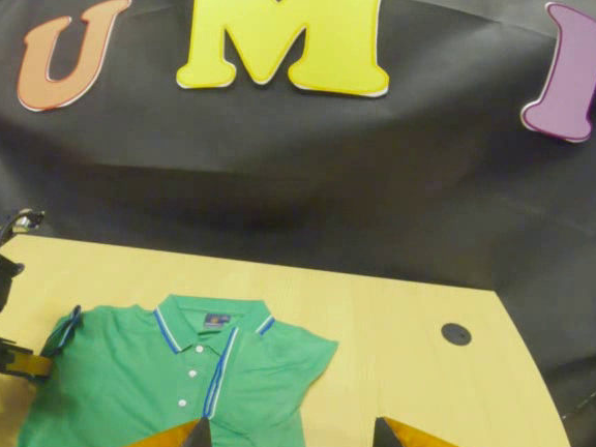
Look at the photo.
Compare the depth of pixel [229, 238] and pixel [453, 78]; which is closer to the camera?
pixel [453, 78]
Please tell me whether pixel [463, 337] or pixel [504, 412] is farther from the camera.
pixel [463, 337]
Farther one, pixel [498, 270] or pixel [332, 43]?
pixel [498, 270]
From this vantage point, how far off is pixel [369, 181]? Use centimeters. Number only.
52.6
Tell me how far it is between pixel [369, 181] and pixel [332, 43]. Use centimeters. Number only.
25.9
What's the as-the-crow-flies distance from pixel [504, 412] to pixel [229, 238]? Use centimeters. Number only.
56.7
